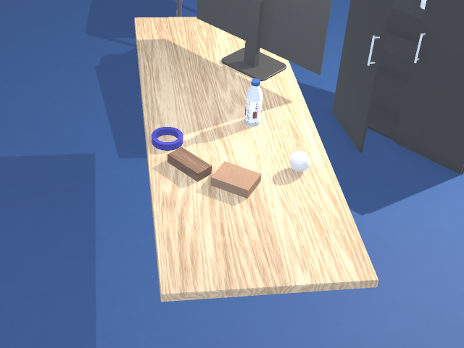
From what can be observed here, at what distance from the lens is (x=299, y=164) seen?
2371 mm

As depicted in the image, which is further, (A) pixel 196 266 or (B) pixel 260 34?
(B) pixel 260 34

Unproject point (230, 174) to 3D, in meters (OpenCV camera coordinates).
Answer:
(-0.006, 0.001, 2.329)

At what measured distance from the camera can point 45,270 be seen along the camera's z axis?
9.919 ft

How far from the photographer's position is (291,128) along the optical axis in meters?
2.609

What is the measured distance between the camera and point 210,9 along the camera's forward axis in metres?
2.973

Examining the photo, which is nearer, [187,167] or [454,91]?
[187,167]

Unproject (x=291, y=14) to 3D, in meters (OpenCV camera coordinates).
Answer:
(0.213, -0.577, 2.706)

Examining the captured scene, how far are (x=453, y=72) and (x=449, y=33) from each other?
18.8 centimetres

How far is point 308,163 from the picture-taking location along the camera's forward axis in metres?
2.382

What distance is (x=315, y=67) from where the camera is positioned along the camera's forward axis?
8.978 ft

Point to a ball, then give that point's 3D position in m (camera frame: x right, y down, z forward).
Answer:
(299, 161), at (0.214, -0.040, 2.370)

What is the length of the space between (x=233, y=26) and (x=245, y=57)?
0.131 m

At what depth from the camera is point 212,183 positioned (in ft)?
7.627

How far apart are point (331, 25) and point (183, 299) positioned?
3.323 metres

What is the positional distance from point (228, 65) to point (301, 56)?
12.62 inches

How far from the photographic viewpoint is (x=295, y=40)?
2746 mm

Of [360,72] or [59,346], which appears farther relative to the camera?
[360,72]
